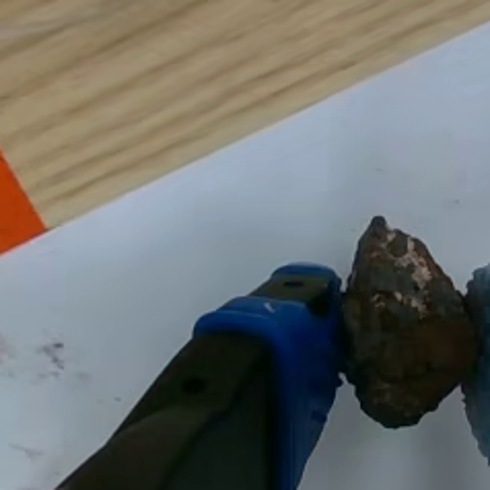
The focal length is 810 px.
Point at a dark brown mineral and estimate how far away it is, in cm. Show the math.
Location: (412, 353)
Edges: (344, 324), (468, 318)
Apparent size = sqrt((468 - 344)^2 + (324 - 318)^2) = 124 px
Actual size ≈ 2.0 cm
Depth = focal length * actual size / apparent size = 810 * 2.0 / 124 = 13.1 cm
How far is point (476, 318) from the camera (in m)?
0.138
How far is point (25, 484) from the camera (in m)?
0.137
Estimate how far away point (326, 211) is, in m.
0.127
